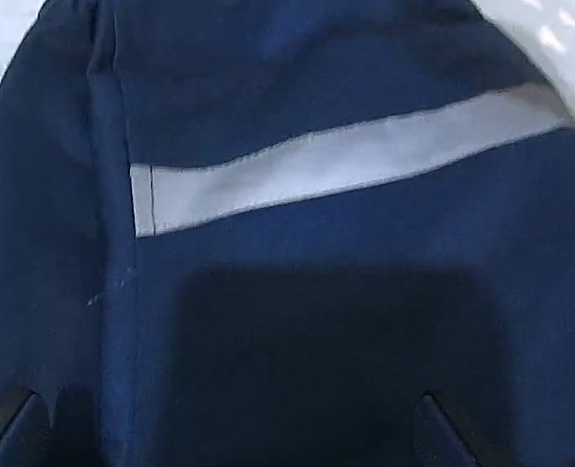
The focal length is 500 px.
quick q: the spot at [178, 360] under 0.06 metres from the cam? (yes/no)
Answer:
No
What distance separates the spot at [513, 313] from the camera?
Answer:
0.127 metres
